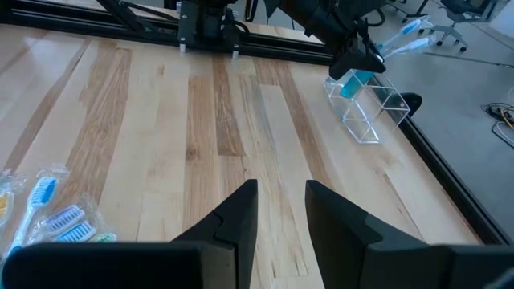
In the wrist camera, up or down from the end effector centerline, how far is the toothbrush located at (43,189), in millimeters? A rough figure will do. down by 68mm
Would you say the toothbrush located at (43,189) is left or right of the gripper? left
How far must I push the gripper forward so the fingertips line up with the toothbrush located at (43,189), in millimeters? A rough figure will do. approx. 116mm
